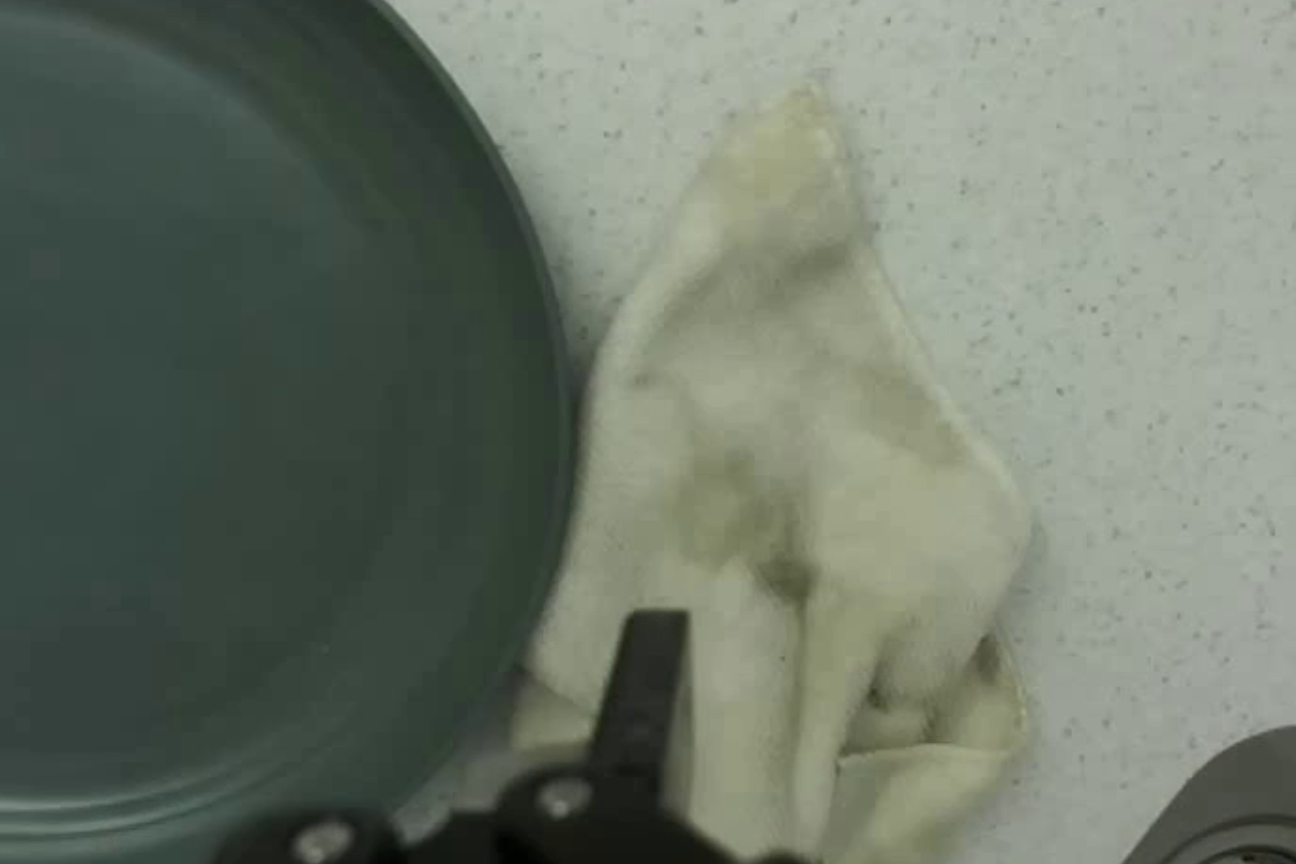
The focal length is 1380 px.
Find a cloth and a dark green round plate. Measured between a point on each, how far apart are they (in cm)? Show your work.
Cloth: at (797, 497), depth ≈ 34.6 cm
Dark green round plate: at (76, 359), depth ≈ 32.2 cm
Gap across the image ≈ 17.1 cm
Depth gap = 34.6 - 32.2 = 2.4 cm
Straight-line distance = sqrt(gap across the image^2 + depth gap^2) = sqrt(17.1^2 + 2.4^2) = 17.3 cm
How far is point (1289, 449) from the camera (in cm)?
38.7
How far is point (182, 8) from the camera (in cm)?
30.3
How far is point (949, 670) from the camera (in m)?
0.354
